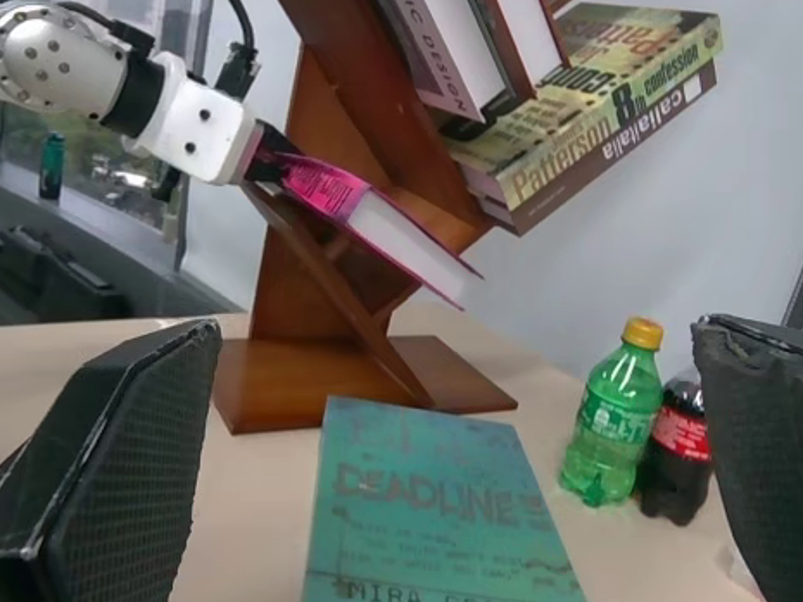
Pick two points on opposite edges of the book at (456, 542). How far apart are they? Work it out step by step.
Actual size ≈ 16.0 cm
Edges: (314, 526), (568, 556)
Apparent size = √((568 - 314)² + (556 - 526)²) = 256 px
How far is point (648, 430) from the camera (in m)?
0.522
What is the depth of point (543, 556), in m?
0.421
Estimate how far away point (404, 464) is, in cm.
49.5
